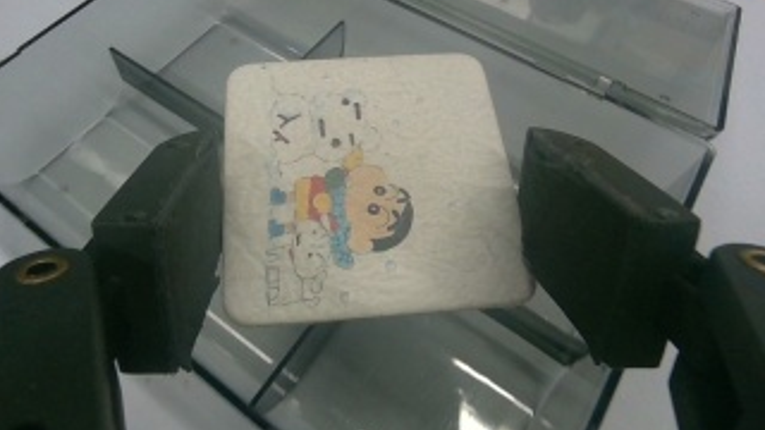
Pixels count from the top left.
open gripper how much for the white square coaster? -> Approximately 0.051 m
